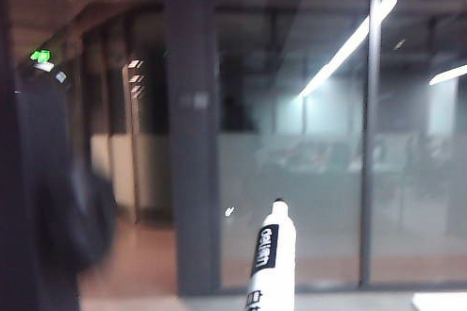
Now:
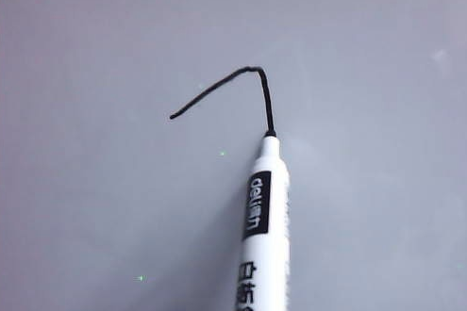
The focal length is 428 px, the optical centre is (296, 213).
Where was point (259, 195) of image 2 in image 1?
moved
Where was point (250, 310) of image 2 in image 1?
moved
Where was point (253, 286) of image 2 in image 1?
moved
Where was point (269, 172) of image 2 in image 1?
moved
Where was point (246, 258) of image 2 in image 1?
moved
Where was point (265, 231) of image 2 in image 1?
moved
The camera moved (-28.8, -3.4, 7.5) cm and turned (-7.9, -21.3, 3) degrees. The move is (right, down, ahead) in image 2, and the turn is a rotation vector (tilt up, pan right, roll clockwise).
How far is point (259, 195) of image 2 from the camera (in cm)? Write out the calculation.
Same point in image 1: it moved, so can't triangulate
Estimated depth ~ 14.5 cm
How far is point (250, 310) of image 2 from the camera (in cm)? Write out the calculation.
Same point in image 1: it moved, so can't triangulate
Estimated depth ~ 11.6 cm
